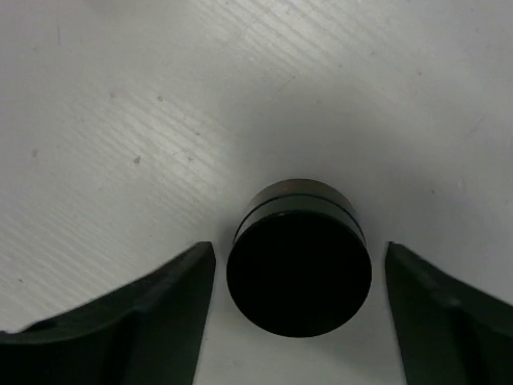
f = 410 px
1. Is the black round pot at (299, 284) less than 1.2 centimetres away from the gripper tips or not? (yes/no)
no
